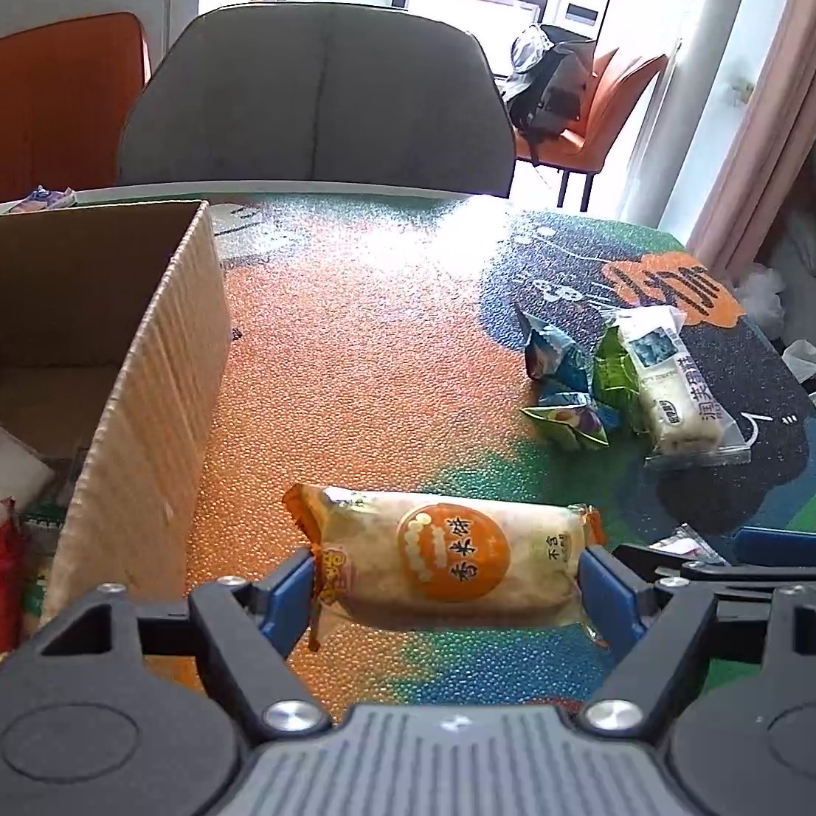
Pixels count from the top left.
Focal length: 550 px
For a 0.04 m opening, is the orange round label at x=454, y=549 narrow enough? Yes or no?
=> yes
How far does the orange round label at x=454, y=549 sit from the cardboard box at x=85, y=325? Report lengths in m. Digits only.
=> 0.225
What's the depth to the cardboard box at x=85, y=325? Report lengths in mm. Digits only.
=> 230
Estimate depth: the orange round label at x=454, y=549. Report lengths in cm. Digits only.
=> 13.7
